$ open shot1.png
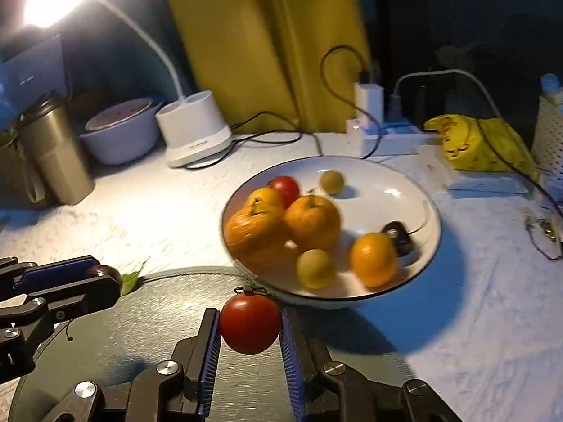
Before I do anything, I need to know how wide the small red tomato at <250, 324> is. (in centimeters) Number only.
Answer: 2.6
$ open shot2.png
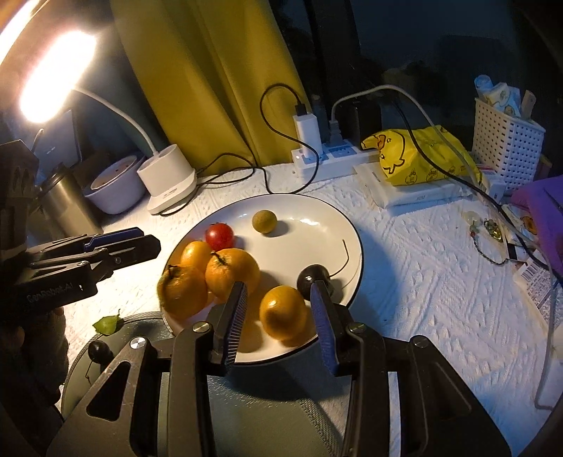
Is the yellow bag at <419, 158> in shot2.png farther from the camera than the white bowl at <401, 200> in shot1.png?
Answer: No
